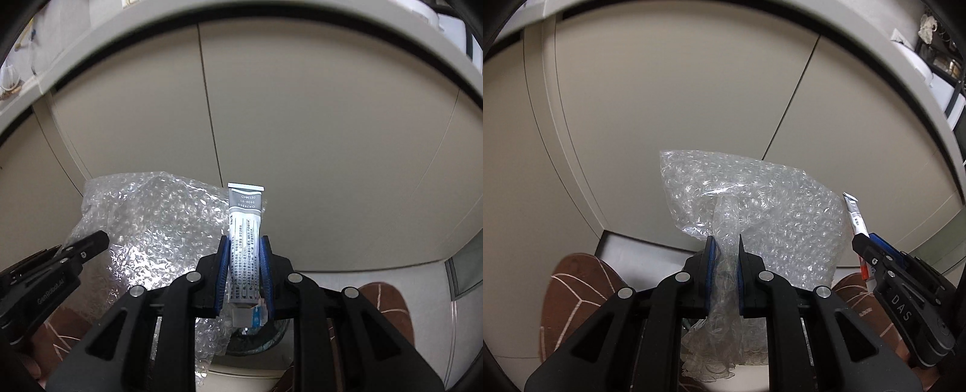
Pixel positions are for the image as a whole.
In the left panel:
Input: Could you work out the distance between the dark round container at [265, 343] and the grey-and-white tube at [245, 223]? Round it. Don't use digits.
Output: forty centimetres
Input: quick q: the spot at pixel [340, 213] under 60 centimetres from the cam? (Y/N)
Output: Y
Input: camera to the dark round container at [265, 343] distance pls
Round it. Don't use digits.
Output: thirty-five centimetres
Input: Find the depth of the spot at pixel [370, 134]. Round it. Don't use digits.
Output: twenty-one centimetres
